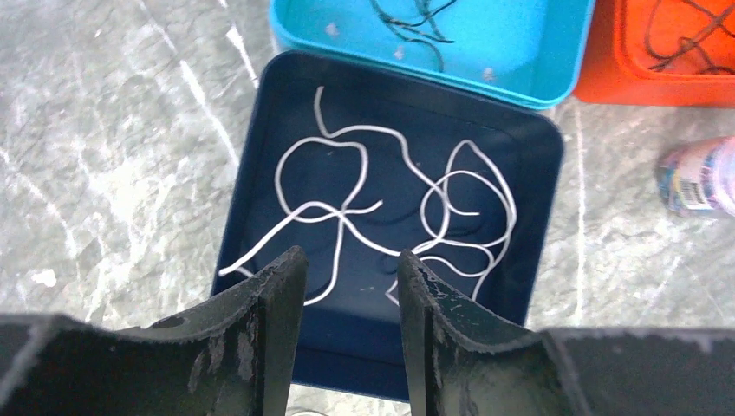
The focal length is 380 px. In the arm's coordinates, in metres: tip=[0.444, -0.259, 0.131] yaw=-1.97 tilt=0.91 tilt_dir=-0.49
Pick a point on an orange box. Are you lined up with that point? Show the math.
Orange box: pixel (619, 81)
Going straight down, the gripper lands at: (340, 237)
Error right in the picture ≈ 0.179 m
Error up in the picture ≈ 0.104 m
Picture right, in the arm's axes = (cos(yaw), sin(yaw)) = (cos(-1.97), sin(-1.97)) = (-0.389, -0.921)
Picture up, in the arm's axes = (-sin(yaw), cos(yaw)) = (0.921, -0.389)
Move = error right × picture right + error up × picture up = 0.179 × (-0.389, -0.921) + 0.104 × (0.921, -0.389) = (0.026, -0.205) m
Goal = tip + move = (0.444, -0.259) + (0.026, -0.205) = (0.470, -0.464) m
Length of the move = √(0.026² + (-0.205)²) = 0.207 m
Lined up (within 0.02 m)? 0.207 ≥ 0.02, so no
